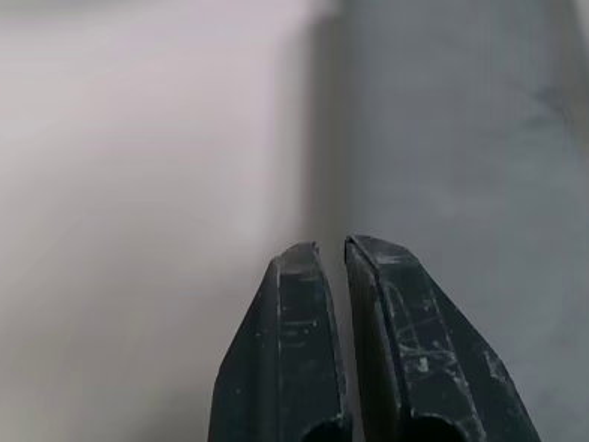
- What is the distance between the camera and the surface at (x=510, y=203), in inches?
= 4
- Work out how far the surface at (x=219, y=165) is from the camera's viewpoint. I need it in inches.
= 6
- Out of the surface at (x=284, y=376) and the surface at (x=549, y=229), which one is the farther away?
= surface at (x=549, y=229)
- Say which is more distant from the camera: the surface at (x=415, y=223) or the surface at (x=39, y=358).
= surface at (x=39, y=358)
